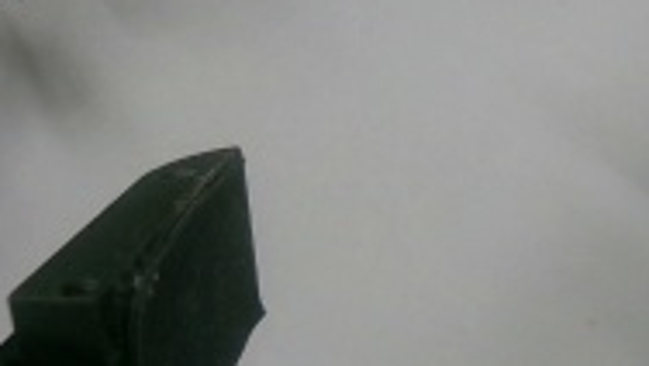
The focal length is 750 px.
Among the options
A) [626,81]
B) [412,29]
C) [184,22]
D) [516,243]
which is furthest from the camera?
[184,22]

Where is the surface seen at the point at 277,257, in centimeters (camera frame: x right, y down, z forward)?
(-1.4, 2.4, 25.2)

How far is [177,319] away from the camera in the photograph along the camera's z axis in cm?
8.3

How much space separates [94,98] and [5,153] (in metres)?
0.043

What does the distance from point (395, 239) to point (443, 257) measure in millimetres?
18

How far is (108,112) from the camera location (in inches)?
13.35

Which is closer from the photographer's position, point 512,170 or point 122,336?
point 122,336

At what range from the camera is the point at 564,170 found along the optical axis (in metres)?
0.225

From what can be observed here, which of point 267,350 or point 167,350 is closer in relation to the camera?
point 167,350

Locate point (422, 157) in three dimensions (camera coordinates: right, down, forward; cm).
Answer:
(3.4, -0.9, 25.2)

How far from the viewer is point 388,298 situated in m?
0.223

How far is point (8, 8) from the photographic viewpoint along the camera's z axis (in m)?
0.431

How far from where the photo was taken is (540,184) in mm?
225

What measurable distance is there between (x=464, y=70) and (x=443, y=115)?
0.071ft

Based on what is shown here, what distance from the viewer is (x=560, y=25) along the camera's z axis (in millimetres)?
265

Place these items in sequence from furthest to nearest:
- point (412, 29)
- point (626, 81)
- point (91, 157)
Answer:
point (91, 157) > point (412, 29) > point (626, 81)

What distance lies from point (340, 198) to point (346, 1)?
4.14 inches

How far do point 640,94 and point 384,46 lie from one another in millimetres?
104

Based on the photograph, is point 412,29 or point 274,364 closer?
point 274,364

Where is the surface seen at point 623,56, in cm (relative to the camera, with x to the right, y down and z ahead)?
(10.1, -4.3, 24.3)

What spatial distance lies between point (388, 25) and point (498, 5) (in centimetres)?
4.5

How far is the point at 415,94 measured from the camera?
0.273m

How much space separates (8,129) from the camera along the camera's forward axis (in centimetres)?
36.1
